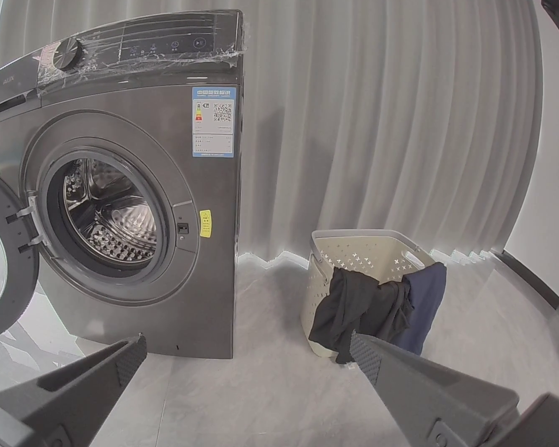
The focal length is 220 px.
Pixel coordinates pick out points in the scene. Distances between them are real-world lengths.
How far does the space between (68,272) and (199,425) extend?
52.6 cm

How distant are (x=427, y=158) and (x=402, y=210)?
298 millimetres

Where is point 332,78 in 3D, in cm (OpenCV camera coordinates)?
(23.0, -58.6, 79.2)

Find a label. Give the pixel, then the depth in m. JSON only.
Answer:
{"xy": [213, 122], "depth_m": 0.309}

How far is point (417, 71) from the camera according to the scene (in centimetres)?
80.2

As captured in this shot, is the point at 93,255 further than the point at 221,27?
Yes

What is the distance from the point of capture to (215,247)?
0.41m

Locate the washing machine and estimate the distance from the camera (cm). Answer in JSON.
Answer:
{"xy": [217, 185], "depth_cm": 35.4}

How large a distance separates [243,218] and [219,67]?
0.78 m

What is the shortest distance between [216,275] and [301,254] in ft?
2.53

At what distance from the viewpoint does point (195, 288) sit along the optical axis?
0.44 metres

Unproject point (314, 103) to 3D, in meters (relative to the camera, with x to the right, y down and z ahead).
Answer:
(0.163, -0.512, 0.872)

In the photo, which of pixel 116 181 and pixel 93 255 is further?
pixel 116 181

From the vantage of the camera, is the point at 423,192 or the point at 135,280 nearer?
the point at 135,280

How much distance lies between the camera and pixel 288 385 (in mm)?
555

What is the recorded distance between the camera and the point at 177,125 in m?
0.30

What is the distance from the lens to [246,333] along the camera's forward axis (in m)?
0.71

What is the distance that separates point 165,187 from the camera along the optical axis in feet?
1.15

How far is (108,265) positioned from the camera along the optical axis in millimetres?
451

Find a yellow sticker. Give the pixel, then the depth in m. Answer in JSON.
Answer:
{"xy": [205, 223], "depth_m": 0.378}
